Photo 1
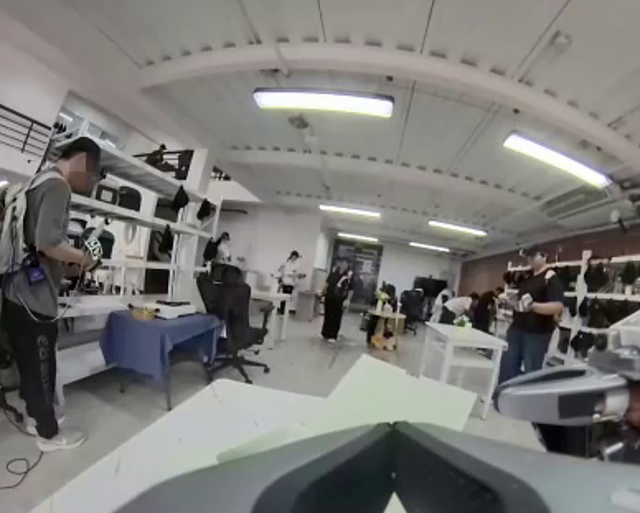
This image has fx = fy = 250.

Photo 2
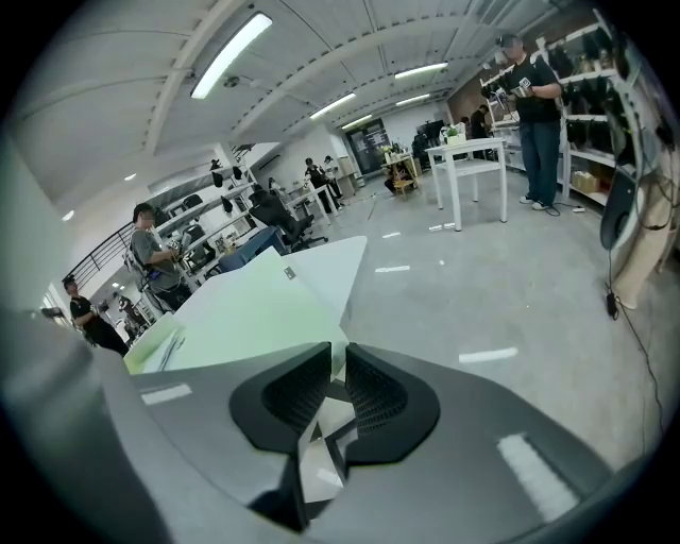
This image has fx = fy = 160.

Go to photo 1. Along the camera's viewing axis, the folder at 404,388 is 0.50 m out.
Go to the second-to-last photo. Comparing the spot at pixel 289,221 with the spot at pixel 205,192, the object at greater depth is the spot at pixel 289,221.
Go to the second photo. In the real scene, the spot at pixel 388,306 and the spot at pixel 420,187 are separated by 3.08 m, point to point.
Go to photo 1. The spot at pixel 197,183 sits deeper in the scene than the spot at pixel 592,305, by 1.78 m.
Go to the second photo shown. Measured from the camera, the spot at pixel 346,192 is 4.95 m away.
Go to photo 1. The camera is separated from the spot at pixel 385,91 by 2.14 m.
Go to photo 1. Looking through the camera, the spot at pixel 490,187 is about 3.19 m away.
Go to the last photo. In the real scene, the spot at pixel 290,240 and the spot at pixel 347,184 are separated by 3.62 m, point to point.
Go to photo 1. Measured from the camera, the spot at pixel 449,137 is 2.49 m away.
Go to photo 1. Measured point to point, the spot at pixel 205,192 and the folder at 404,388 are 3.90 m apart.
